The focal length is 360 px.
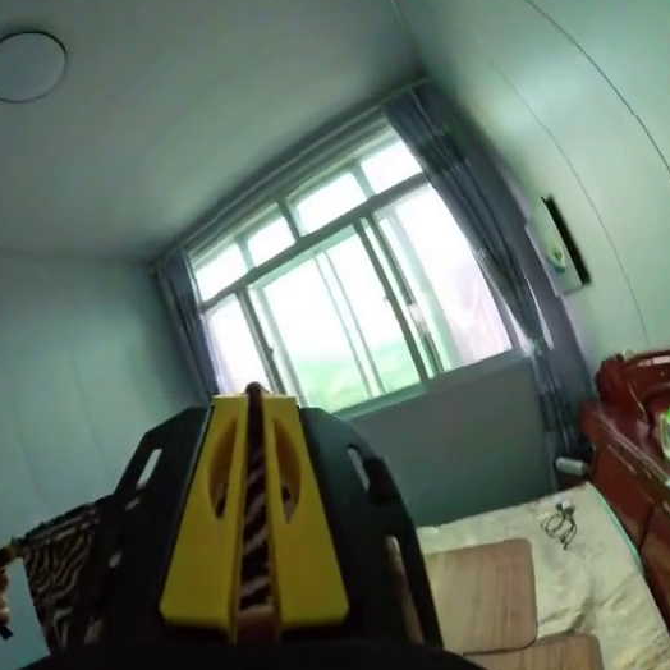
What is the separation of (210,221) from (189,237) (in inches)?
10.97

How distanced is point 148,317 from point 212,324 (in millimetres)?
624

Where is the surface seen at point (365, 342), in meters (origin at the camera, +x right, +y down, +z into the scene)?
(0.229, 0.047, 2.755)

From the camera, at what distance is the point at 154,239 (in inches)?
121.90

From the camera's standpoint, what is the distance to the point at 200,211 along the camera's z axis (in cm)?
302.7

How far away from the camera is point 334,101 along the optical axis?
7.888 feet

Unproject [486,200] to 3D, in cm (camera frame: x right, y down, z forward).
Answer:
(101.5, -91.2, 227.1)

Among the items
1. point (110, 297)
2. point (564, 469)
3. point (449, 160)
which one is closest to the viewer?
point (564, 469)

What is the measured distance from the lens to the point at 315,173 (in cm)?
276.7

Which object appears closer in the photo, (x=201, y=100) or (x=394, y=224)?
(x=201, y=100)

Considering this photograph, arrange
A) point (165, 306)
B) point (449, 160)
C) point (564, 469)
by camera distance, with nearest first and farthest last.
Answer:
point (564, 469)
point (449, 160)
point (165, 306)

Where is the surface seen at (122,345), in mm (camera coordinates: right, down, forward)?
(-1823, 29, 2740)

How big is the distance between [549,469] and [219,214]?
331.9 cm

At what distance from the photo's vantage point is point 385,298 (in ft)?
8.802

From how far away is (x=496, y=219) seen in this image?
88.87 inches

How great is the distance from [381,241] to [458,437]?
59.19 inches

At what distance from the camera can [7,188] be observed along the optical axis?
1.637 m

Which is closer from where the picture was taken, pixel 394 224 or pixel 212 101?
pixel 212 101

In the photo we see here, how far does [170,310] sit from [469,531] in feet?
10.383

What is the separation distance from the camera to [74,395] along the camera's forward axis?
2.200 meters

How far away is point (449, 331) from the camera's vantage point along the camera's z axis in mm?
2499

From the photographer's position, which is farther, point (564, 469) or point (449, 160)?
point (449, 160)

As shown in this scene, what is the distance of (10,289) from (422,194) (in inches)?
124.16
